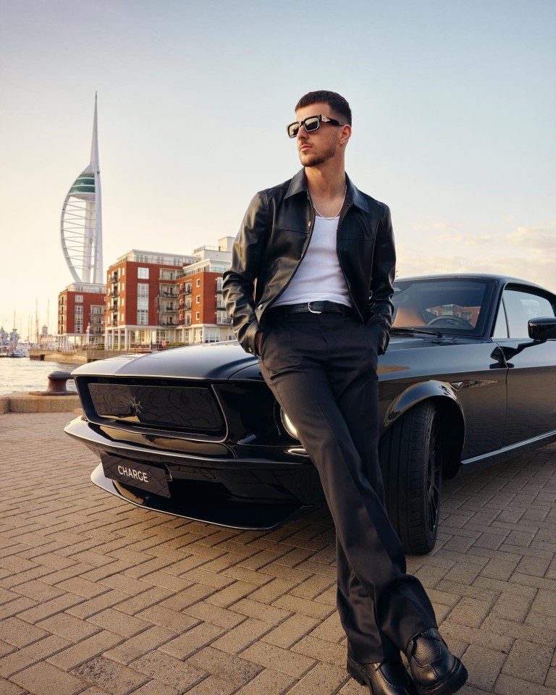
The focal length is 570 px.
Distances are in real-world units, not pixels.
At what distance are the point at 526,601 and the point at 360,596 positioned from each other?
1.07m

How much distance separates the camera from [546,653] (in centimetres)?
201

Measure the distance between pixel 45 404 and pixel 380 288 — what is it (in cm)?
861

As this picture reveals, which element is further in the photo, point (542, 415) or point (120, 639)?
point (542, 415)

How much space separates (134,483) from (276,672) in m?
1.35

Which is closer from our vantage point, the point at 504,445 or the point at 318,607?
the point at 318,607

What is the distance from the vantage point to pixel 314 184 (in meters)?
2.21

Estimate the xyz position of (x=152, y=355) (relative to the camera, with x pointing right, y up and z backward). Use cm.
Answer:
(-68, -4, -308)

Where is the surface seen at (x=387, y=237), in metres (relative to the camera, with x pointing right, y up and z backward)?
(0.44, 0.45, -2.31)

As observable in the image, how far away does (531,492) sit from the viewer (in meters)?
4.32

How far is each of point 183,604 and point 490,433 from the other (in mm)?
2190

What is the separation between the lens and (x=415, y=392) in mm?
2816

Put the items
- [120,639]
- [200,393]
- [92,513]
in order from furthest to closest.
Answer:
[92,513] → [200,393] → [120,639]

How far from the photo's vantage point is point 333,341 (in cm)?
203

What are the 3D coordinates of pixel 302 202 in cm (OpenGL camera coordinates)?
(9, 56, -219)

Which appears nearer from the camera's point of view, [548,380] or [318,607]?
[318,607]

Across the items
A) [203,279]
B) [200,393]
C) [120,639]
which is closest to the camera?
[120,639]

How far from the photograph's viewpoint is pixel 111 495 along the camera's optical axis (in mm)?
4199

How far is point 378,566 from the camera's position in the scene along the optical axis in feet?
5.79

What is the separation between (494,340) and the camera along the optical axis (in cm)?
379

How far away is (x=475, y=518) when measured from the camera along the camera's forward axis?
3.64 metres

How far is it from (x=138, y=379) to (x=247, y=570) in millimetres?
1073

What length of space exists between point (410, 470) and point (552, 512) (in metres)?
1.73
